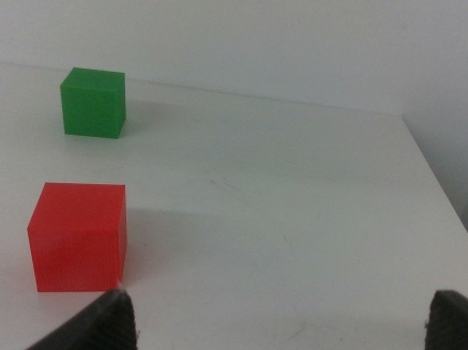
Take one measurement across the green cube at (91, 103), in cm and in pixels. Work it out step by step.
Real span ≈ 6.8 cm
Edge pixels: (89, 136), (95, 70)
Span in the image = √((95 - 89)² + (136 - 70)²) = 66 px
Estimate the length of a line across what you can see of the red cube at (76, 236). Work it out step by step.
Real span ≈ 7.0 cm
Edge pixels: (76, 183), (76, 291)
Span in the image = 291 - 183 = 108 px
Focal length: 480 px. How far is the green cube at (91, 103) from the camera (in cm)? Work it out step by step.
Distance from the camera = focal length · real span / span in the image = 480 · 6.8 / 66 = 49.5 cm
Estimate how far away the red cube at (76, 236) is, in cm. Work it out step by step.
Distance from the camera = focal length · real span / span in the image = 480 · 7.0 / 108 = 31.1 cm
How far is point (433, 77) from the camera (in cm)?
62.8
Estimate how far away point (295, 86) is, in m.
0.636
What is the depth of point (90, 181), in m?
0.422
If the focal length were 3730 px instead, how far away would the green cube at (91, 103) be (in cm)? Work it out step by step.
Distance from the camera = focal length · real span / span in the image = 3730 · 6.8 / 66 = 384.3 cm
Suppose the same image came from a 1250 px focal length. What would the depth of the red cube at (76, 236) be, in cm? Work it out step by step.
Distance from the camera = focal length · real span / span in the image = 1250 · 7.0 / 108 = 81.0 cm
